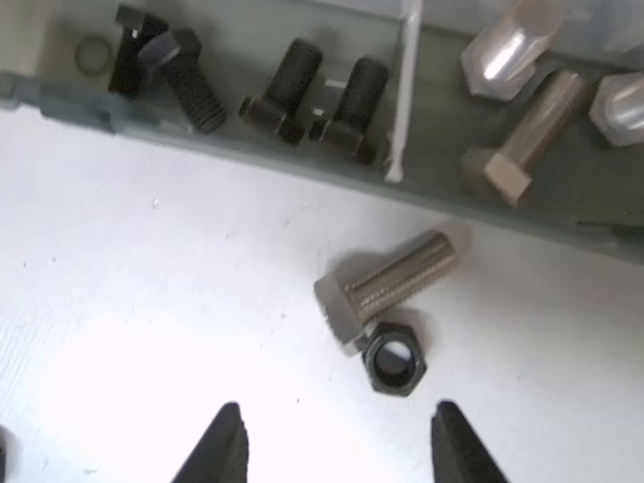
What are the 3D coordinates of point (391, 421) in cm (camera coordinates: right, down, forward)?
(2.5, 6.0, 17.9)

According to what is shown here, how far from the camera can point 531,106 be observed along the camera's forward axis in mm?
159

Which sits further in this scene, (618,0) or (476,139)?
(476,139)

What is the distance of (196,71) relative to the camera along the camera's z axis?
16.6cm

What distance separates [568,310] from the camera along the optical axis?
173 millimetres

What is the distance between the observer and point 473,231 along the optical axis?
0.174m

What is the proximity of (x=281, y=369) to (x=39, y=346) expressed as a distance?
0.309 feet

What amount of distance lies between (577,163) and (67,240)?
19.7 cm

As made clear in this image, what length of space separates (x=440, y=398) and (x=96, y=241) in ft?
0.465

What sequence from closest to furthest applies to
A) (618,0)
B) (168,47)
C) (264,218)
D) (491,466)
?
(491,466), (618,0), (168,47), (264,218)

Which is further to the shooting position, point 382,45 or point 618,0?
point 382,45

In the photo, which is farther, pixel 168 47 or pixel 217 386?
pixel 217 386

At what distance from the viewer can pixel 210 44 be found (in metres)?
0.176

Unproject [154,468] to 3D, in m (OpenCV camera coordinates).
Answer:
(-0.062, 0.076, 0.186)

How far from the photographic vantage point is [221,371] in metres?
0.183

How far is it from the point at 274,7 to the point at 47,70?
95mm

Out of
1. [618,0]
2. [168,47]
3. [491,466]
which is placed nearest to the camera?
[491,466]

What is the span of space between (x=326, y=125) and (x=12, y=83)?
0.324ft

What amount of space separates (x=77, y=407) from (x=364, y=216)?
12.8 cm

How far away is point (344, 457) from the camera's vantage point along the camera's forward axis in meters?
0.181

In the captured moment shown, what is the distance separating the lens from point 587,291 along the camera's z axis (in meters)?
0.172

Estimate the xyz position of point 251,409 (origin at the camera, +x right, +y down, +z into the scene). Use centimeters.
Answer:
(-2.6, 5.6, 18.2)

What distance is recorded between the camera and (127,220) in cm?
18.3
